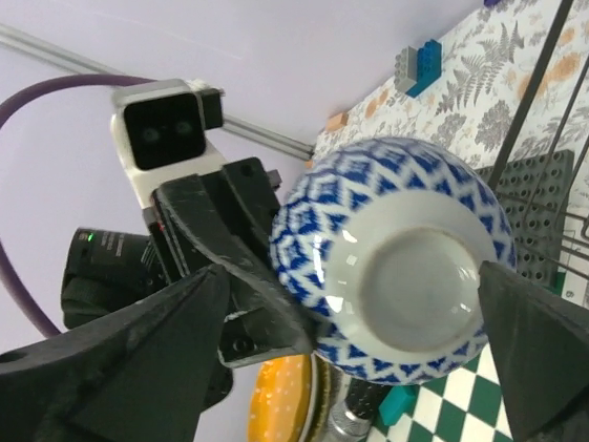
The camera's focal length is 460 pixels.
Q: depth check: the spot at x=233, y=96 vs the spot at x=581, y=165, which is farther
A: spot at x=233, y=96
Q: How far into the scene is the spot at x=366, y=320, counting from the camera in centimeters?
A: 16.0
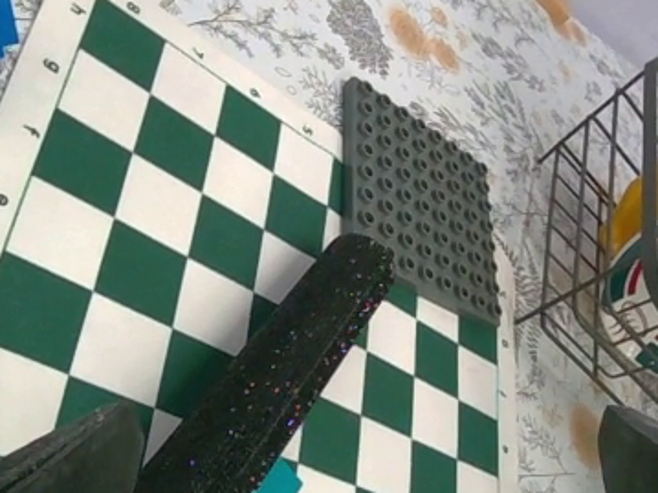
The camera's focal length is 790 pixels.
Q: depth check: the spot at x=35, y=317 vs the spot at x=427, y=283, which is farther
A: spot at x=427, y=283
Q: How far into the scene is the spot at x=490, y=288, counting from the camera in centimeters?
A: 49.7
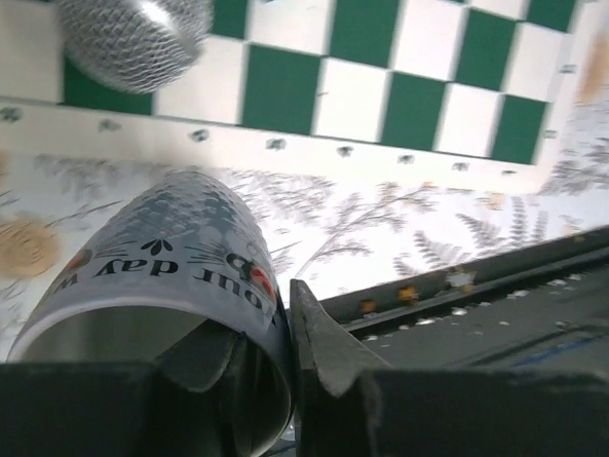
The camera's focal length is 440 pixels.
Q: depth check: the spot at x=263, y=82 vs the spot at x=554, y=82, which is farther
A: spot at x=554, y=82
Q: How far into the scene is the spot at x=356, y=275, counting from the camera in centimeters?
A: 25.3
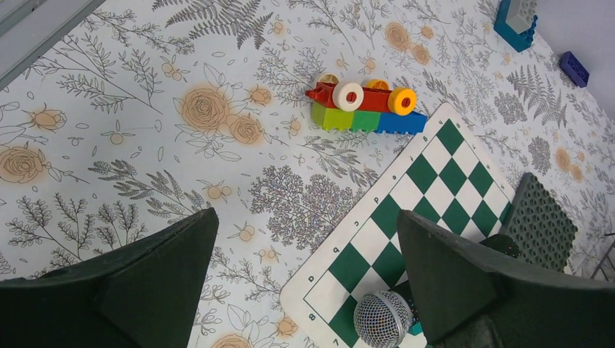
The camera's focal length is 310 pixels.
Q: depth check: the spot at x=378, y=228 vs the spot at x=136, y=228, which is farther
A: spot at x=378, y=228
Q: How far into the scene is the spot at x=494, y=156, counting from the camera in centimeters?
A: 44.0
